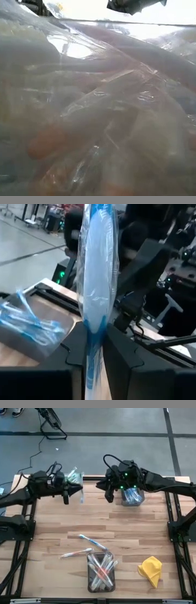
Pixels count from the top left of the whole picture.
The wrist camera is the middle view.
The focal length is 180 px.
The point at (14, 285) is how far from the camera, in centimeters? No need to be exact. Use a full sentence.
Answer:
The distance from the camera to the point at (14, 285) is 236 cm.
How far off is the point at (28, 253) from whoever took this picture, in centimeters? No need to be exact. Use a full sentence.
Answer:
The distance from the camera to the point at (28, 253) is 370 cm.
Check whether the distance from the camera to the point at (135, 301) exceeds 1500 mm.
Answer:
no
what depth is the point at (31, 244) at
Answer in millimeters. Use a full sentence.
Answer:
Seen from the camera, the point at (31, 244) lies at a depth of 4284 mm.
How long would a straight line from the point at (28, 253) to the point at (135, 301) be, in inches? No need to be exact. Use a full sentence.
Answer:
The point at (135, 301) lies at a distance from the point at (28, 253) of about 143 in.
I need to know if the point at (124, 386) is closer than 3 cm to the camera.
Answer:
no
